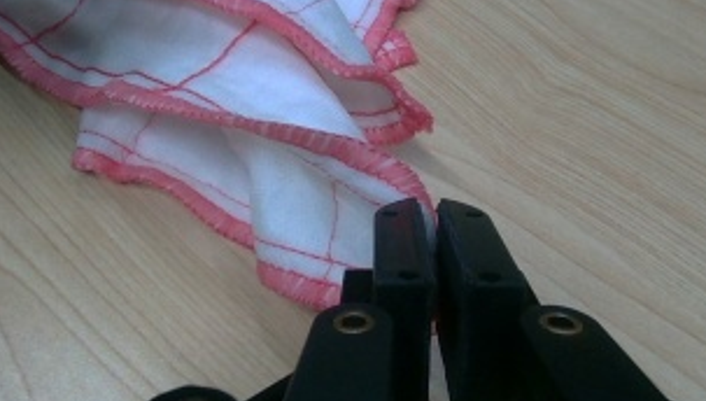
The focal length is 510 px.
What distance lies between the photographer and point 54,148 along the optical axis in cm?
16.6

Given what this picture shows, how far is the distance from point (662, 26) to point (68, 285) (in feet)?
0.788

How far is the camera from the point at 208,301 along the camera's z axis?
137mm

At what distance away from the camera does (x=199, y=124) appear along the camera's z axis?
141mm

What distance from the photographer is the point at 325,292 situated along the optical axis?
0.363 ft

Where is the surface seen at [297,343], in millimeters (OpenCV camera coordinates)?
(-14, 37, 131)

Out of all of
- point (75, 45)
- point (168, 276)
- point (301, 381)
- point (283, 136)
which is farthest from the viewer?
point (75, 45)

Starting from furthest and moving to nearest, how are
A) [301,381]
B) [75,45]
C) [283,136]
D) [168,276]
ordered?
1. [75,45]
2. [168,276]
3. [283,136]
4. [301,381]

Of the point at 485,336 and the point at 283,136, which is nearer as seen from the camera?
the point at 485,336

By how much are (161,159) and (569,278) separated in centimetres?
12.2

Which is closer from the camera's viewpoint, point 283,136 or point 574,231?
point 283,136

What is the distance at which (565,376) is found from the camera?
59 millimetres

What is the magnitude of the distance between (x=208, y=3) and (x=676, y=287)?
6.09 inches

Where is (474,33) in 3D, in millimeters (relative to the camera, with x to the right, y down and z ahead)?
(49, -67, 203)

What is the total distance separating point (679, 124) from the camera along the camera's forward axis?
17.8 cm

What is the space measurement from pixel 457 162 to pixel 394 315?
10.0 centimetres

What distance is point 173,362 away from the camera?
0.127m

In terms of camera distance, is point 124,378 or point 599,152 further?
point 599,152

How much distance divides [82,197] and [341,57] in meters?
0.089

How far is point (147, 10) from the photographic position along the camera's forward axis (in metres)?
0.156

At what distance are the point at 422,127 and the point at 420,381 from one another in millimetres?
106

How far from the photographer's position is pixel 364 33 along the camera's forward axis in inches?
7.50

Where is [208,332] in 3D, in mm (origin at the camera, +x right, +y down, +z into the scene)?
(-37, 34, 132)
